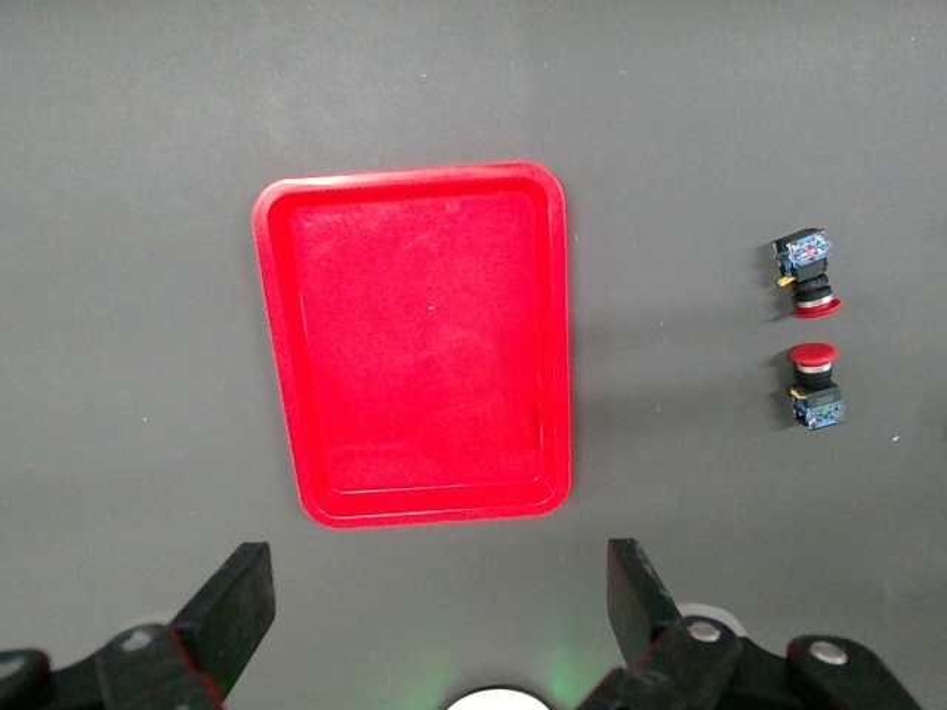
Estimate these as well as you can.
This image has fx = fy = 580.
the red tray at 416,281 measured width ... 26.5 centimeters
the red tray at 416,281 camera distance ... 52.5 centimeters
